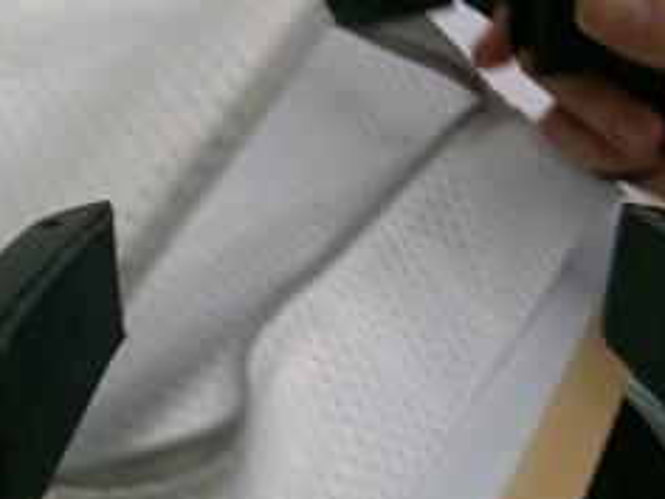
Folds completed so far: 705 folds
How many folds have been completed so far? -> 705 folds have been completed so far.
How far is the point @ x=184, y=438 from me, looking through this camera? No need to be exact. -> 7 inches
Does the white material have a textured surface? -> Yes, its surface has a bumpy, dimpled texture.
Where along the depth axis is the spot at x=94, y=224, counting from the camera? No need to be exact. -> 4 inches
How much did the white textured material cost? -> I can't tell from the photo how much it cost.
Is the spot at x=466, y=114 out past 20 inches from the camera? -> No
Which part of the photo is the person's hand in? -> The upper right
